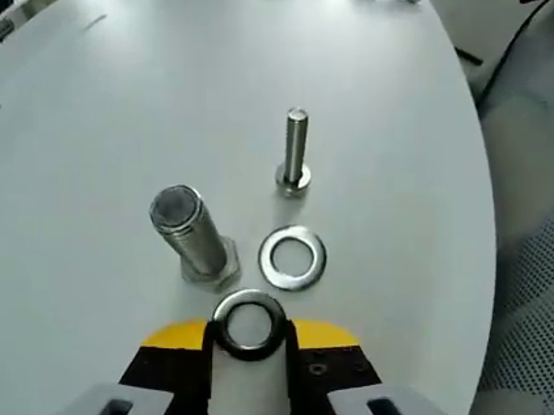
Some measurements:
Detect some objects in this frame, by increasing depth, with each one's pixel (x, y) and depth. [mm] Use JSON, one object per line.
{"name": "thick metal bolt", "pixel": [178, 214], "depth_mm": 89}
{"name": "thin metal screw", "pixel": [297, 121], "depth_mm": 114}
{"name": "thick metal bolt", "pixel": [294, 177], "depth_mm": 151}

